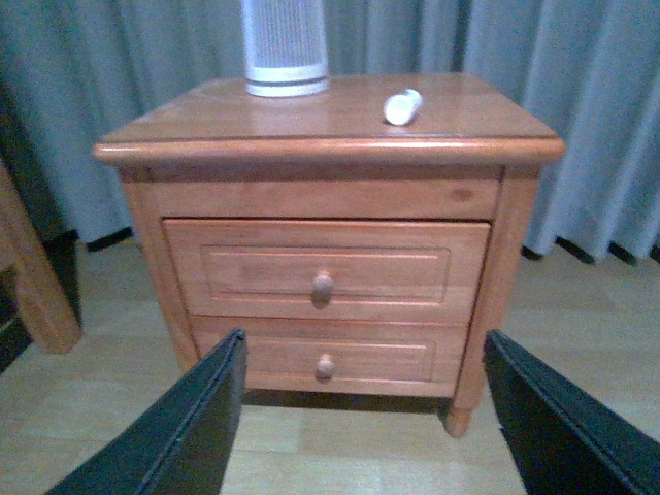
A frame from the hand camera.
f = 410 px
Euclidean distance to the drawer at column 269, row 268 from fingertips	421 millimeters.
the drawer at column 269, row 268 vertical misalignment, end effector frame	Down: 205 millimeters.
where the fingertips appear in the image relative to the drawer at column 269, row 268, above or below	Below.
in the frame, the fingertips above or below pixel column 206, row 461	Above.
